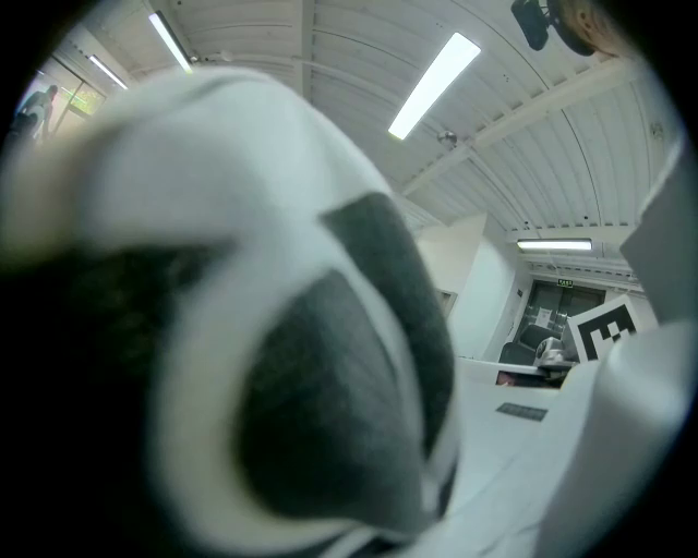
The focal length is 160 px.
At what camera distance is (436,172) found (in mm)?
1835

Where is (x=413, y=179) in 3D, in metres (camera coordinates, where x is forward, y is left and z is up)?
(2.330, -1.073, 1.597)

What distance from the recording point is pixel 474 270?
2.168m

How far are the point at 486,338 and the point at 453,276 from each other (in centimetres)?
144.4

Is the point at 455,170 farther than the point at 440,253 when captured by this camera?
No

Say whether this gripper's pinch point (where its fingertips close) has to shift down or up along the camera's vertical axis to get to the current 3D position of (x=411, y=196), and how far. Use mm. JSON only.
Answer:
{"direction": "up", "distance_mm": 1526}

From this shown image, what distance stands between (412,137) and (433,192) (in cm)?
110.9

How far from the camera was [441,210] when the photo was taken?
2.805 meters

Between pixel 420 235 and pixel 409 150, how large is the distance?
2317mm

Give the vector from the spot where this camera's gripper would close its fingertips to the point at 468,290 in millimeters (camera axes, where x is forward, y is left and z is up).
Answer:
(2073, -1838, -144)

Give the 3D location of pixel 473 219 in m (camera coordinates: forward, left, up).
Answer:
(2.353, -2.183, 1.006)

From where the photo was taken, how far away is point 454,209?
257.9 cm

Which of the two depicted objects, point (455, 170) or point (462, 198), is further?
point (462, 198)

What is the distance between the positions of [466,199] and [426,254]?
4.600 ft

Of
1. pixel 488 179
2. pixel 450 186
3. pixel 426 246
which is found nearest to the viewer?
pixel 488 179

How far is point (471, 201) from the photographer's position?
2127 mm

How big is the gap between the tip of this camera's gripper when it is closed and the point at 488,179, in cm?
267.5

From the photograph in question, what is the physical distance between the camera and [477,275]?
218.9cm

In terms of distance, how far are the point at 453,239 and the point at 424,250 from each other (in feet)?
2.559

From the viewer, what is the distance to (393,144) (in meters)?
1.843

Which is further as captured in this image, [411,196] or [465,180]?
[411,196]

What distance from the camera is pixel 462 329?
7.395 feet

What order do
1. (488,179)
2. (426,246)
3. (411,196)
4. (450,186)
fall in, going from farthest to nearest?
1. (426,246)
2. (411,196)
3. (450,186)
4. (488,179)

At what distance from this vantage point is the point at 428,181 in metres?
2.255

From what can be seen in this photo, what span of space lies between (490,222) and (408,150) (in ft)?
5.771

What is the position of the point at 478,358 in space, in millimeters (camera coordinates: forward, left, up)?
(2451, -2473, -1529)
